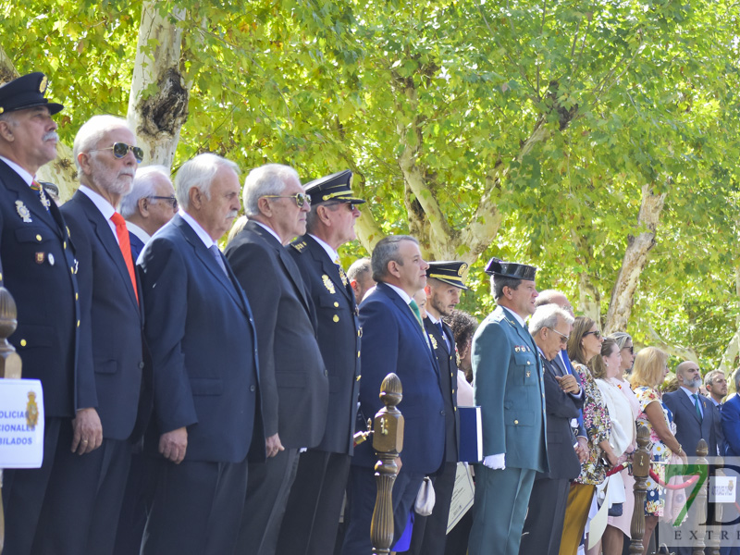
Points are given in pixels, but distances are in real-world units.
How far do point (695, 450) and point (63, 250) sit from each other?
29.0ft

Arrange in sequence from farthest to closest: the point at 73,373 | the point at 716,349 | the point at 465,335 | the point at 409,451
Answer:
1. the point at 716,349
2. the point at 465,335
3. the point at 409,451
4. the point at 73,373

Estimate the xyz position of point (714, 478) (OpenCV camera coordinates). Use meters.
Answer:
(3.41, 1.99, 10.94)

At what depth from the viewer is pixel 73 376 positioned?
12.9 feet

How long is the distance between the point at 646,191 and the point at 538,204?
614 cm

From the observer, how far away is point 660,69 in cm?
1503

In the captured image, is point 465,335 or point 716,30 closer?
point 465,335

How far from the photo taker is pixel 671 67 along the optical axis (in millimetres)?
15397

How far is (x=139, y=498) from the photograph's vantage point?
15.9 ft

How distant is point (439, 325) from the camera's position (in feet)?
22.8

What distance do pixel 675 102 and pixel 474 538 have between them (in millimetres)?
10864

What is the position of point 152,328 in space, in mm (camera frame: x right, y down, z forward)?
(-900, 212, 4520)

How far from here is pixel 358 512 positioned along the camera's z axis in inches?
235

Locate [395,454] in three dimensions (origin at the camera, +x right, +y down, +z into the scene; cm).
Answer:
(13, 90, 560)

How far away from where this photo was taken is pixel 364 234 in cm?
1556

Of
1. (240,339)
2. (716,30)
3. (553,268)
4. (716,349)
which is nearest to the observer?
(240,339)

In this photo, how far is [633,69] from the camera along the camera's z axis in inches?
569

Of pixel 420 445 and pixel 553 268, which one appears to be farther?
pixel 553 268

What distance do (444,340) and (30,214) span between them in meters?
3.31

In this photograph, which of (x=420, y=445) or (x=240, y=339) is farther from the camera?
(x=420, y=445)

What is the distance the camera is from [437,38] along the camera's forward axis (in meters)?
14.6

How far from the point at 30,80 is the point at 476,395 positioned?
155 inches

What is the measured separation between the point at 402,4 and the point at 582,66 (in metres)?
2.84
